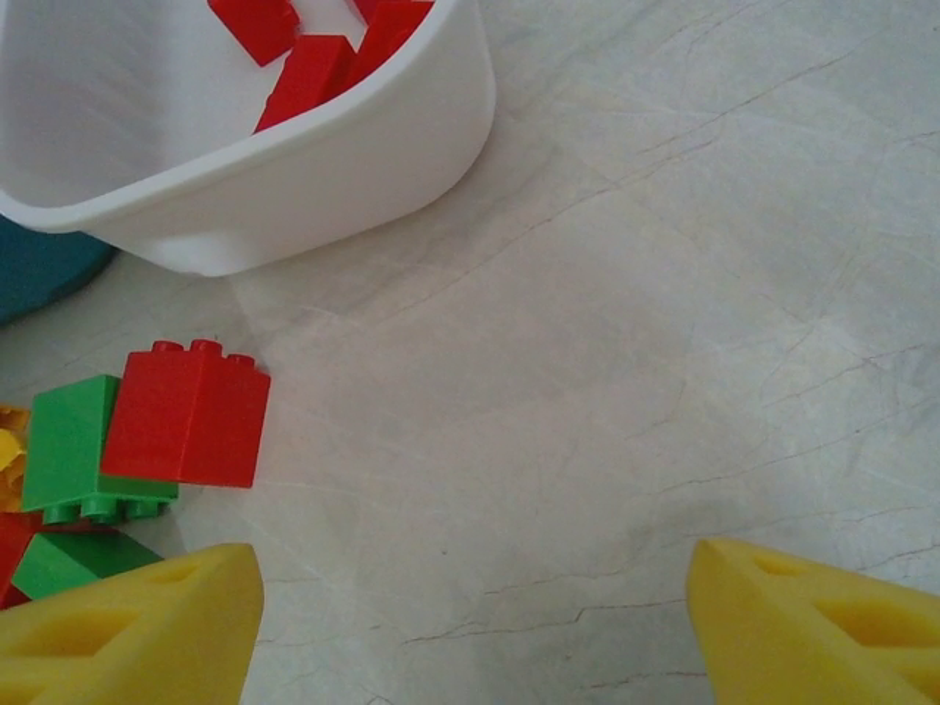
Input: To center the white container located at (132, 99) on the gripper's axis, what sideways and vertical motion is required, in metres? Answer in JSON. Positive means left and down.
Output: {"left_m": 0.139, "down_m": -0.063}
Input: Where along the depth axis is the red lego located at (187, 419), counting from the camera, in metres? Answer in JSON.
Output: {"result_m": 0.165}
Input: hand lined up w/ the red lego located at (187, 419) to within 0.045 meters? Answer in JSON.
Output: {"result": false}
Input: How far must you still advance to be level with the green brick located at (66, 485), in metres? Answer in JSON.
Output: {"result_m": 0.070}
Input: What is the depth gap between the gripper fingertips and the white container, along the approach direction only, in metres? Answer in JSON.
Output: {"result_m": 0.190}
